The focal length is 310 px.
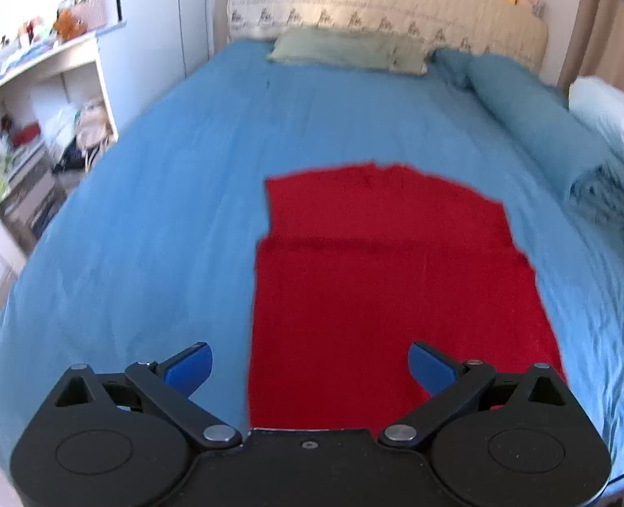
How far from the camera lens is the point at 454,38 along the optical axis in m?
1.193

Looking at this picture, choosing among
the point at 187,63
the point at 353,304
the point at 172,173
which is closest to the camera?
the point at 353,304

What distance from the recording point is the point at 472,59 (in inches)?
42.27

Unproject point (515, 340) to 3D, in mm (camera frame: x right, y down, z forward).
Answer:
(283, 115, 337)

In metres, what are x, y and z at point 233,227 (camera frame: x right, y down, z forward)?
(-0.119, -0.040, 0.448)

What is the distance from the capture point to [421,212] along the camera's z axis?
0.494m

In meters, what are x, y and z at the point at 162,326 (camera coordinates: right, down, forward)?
(-0.179, 0.086, 0.324)

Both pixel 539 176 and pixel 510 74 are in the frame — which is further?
pixel 510 74

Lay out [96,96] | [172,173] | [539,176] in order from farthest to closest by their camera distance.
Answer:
[96,96] → [539,176] → [172,173]

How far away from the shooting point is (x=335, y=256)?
40.9 cm

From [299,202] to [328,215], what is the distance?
0.178 ft

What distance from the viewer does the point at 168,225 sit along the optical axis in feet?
1.448

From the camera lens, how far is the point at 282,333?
13.04 inches

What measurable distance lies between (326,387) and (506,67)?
1.268m

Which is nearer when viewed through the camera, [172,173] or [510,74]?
[172,173]

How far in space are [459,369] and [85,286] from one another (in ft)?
1.481

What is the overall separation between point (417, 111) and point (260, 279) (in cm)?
73.8

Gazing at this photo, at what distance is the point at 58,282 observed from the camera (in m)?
0.336

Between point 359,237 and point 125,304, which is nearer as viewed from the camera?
point 125,304

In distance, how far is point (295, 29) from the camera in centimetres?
113.5

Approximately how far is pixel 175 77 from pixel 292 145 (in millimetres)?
890

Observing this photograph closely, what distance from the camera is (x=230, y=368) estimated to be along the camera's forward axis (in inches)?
11.88

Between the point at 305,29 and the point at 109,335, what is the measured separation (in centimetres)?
142.5
